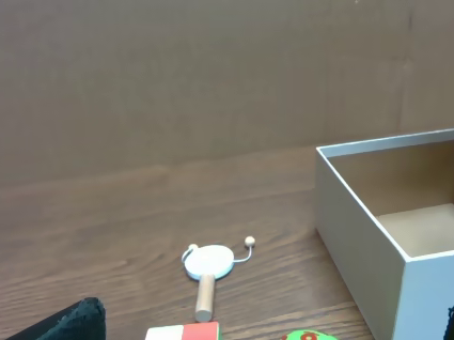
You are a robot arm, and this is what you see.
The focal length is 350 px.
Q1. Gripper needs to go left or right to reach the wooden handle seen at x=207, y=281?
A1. left

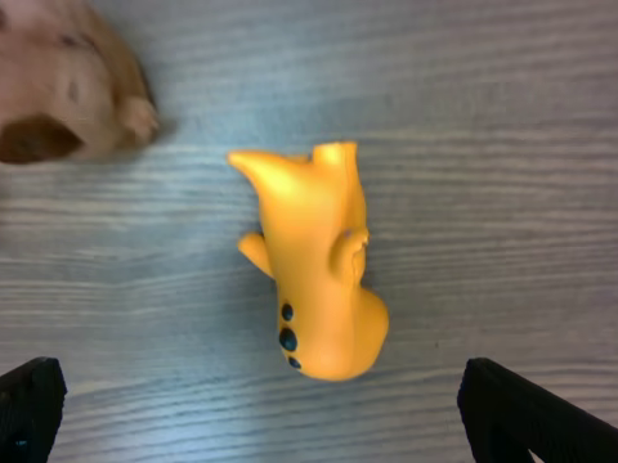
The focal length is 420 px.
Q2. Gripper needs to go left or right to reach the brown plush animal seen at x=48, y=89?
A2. left

